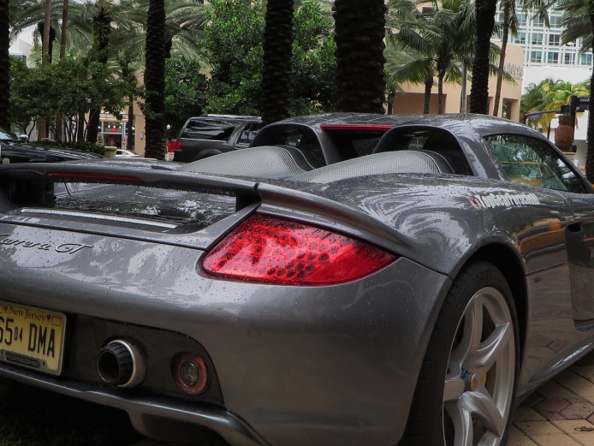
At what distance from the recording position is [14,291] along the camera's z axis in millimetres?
2216

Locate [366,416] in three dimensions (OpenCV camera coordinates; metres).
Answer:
(0.18, 0.50, 2.04)

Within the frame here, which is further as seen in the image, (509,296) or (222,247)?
(509,296)

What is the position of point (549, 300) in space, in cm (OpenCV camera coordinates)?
(95, 29, 300)

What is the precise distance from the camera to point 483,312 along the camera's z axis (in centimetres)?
252

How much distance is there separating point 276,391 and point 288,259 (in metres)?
0.33

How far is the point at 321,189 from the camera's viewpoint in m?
2.22

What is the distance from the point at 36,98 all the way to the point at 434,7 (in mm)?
28370

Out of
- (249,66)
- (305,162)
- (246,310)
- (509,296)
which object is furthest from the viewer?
(249,66)

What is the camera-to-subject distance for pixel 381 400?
2.05m

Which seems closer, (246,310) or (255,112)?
(246,310)

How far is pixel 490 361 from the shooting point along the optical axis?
2.56 meters

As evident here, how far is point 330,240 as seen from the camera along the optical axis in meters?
2.06

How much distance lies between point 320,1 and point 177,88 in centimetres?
1077

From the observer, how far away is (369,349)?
6.61ft

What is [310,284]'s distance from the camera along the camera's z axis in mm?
1974

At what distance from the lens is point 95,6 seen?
3723cm

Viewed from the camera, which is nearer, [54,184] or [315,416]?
[315,416]

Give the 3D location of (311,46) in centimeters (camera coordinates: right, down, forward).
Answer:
(55, -699, 3123)

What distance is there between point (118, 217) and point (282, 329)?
732 mm

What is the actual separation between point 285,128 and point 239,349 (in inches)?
79.3

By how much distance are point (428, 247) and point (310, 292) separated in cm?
42

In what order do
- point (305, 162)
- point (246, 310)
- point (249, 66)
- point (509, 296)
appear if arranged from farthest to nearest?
point (249, 66)
point (305, 162)
point (509, 296)
point (246, 310)
